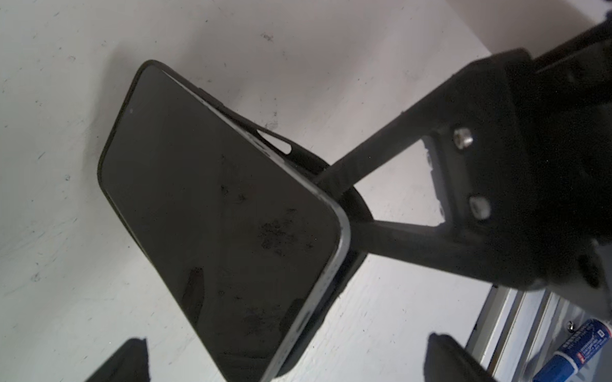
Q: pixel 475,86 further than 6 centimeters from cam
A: yes
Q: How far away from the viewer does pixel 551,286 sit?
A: 10.7 centimeters
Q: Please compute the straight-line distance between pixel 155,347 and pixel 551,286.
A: 20.6 centimeters
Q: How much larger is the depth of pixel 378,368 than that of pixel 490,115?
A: 16.9 centimeters
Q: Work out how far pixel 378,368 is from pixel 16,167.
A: 27.0 centimeters
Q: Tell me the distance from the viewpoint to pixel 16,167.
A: 18.8 centimeters
